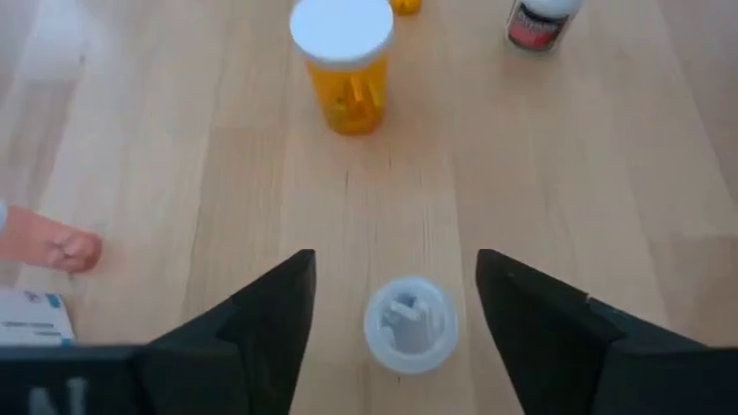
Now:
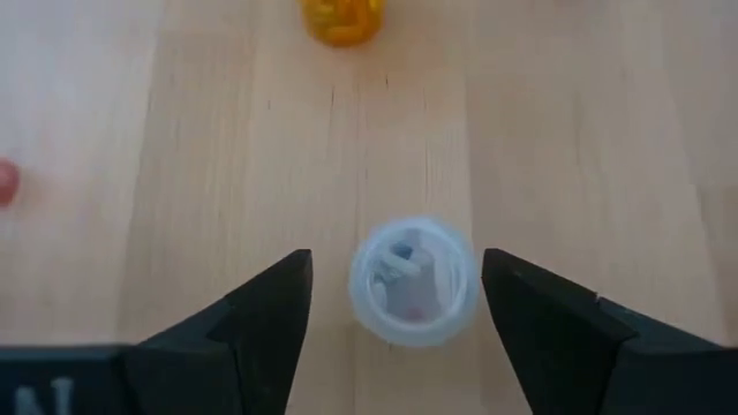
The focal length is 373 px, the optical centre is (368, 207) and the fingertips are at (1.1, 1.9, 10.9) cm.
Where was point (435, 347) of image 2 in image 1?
[432, 372]
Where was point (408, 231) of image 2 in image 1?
[409, 286]
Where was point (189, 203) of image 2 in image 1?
[235, 262]
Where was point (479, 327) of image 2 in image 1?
[463, 354]
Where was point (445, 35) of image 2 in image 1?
[436, 125]
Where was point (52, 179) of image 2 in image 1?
[126, 247]
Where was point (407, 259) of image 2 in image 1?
[409, 307]
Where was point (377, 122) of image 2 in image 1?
[383, 197]
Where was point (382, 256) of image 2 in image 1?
[388, 305]
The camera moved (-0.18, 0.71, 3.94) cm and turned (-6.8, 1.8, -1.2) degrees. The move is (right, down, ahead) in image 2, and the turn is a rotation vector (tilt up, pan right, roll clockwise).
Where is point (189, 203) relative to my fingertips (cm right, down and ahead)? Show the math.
In image 1: (235, 262)
Lens distortion: small
Corrected for the turn = (235, 262) rotated by (6.8, -1.8, 1.2) degrees = (222, 215)
Disparity in x = 222 - 189 = 33 px
Pixels from centre = 222 - 368 = -146 px
Depth = (focal length * move right - pixels from centre * move ahead) / disparity = (373 * (-0.18) - (-146) * 3.94) / 33 = (-67.14 - (-575.24)) / 33 = 508.1 / 33 = 15.4 cm
Right of the camera = (x - centre x) * depth / focal length = (189 - 368) * 15.4 / 373 = -7.4 cm
Down from the camera = (y - centre y) * depth / focal length = (203 - 207) * 15.4 / 373 = -0.2 cm
Offset = (right, down, depth) - fingertips = (-7.4, -0.2, 15.4) - (1.1, 1.9, 10.9) = (-8.5, -2.1, 4.5) cm
Between the fingers? no
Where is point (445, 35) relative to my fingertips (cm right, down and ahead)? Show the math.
In image 1: (436, 125)
Lens distortion: small
Corrected for the turn = (436, 125) rotated by (6.8, -1.8, 1.2) degrees = (428, 79)
Disparity in y = 79 - 35 = 44 px
Pixels from centre = 79 - 207 = -128 px
Depth = (focal length * move down - pixels from centre * move ahead) / disparity = (373 * 0.71 - (-128) * 3.94) / 44 = (264.83 - (-504.32)) / 44 = 769.15 / 44 = 17.5 cm
Right of the camera = (x - centre x) * depth / focal length = (445 - 368) * 17.5 / 373 = 3.6 cm
Down from the camera = (y - centre y) * depth / focal length = (35 - 207) * 17.5 / 373 = -8.1 cm
Offset = (right, down, depth) - fingertips = (3.6, -8.1, 17.5) - (1.1, 1.9, 10.9) = (2.5, -10.0, 6.6) cm
Between the fingers? no
